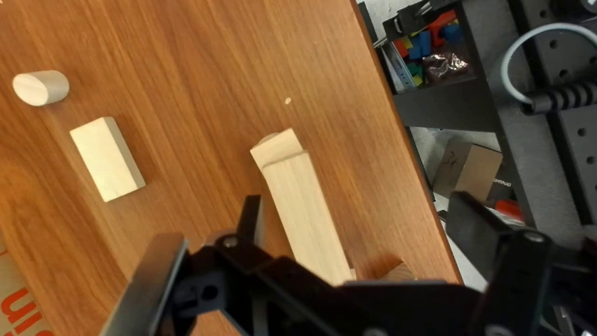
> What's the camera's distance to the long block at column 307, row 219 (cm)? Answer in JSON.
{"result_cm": 20.9}
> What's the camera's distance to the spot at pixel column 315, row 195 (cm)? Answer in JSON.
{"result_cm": 20.6}
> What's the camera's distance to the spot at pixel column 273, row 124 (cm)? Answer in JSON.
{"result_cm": 27.2}
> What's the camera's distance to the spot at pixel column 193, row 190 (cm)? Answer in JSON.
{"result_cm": 28.0}
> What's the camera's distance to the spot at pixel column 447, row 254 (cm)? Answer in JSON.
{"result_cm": 29.0}
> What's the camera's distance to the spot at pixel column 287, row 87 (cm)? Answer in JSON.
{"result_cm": 26.9}
